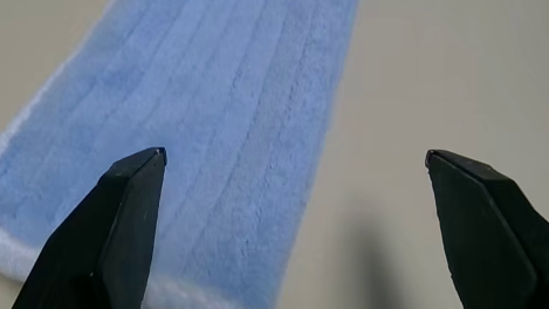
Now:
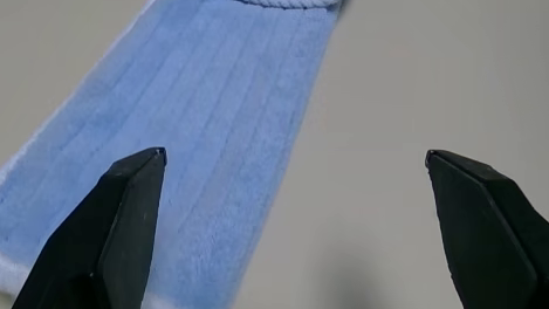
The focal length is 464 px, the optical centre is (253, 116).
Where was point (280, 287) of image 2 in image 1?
[331, 267]
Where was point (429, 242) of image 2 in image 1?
hidden
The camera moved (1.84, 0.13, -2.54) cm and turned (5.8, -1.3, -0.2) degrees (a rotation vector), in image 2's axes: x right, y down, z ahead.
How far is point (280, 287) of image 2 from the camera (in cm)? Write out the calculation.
Same point in image 1: (331, 267)
Lens distortion: small
Corrected for the turn = (331, 267) rotated by (-5.8, 1.3, 0.2) degrees = (345, 322)
Shift in x = 345 - 280 = 65 px
Pixels from centre = 345 - 253 = 92 px
Depth = (focal length * move right - pixels from centre * move ahead) / shift = (464 * 1.84 - 92 * (-2.54)) / 65 = (853.76 - (-233.68)) / 65 = 1087.44 / 65 = 16.7 cm
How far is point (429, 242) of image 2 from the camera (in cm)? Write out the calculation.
Same point in image 1: hidden, so can't triangulate
Depth ≈ 17.9 cm
